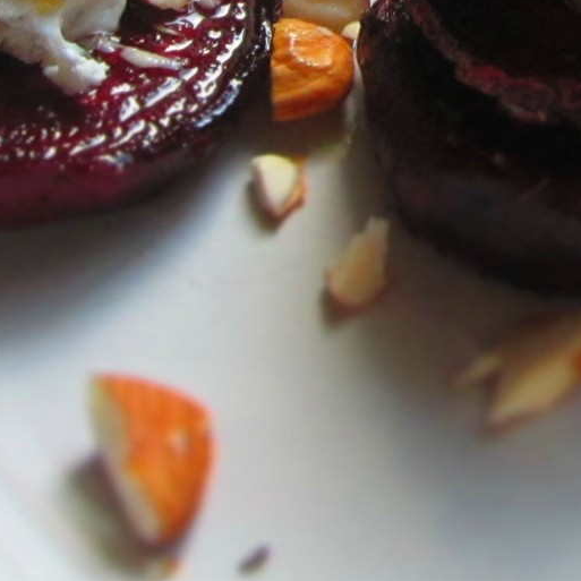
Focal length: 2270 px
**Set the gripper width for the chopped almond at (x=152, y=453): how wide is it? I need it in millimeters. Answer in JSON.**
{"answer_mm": 10}

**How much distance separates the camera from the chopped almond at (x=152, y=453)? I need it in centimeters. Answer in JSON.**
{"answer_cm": 20.4}

